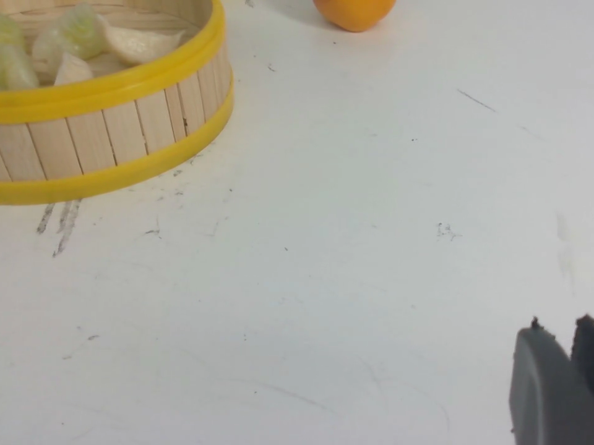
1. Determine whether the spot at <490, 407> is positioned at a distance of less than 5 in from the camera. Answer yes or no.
No.
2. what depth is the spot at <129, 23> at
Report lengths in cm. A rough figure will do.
About 45 cm.
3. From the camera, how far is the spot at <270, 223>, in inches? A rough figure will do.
Maybe 12 in.
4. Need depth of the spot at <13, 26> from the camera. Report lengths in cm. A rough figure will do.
41 cm, roughly.
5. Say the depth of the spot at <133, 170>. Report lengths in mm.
Looks like 338 mm.
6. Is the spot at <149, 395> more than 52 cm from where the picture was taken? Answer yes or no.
No.
